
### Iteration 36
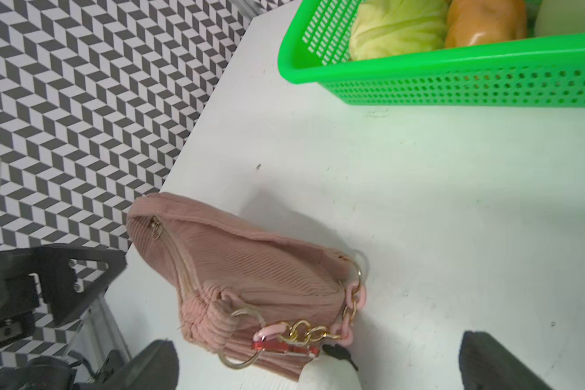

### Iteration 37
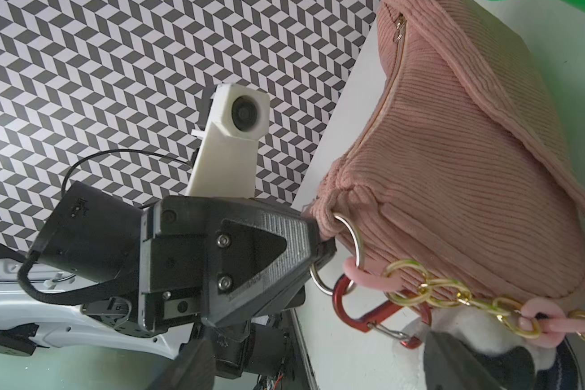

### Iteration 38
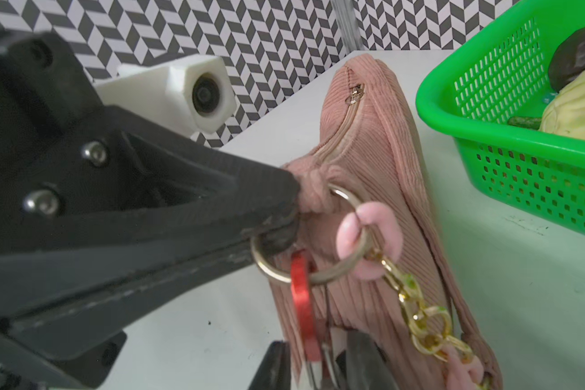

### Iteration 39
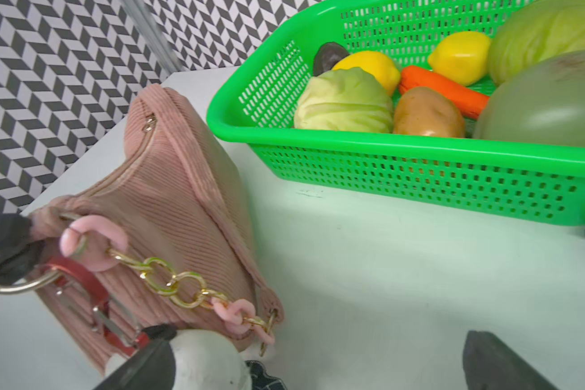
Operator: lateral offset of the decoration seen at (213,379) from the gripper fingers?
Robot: left 37 millimetres
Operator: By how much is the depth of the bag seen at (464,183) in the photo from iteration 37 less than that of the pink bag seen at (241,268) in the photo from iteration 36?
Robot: 81 millimetres
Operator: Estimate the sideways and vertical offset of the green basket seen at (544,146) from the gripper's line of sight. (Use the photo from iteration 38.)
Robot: right 136 millimetres, then up 25 millimetres
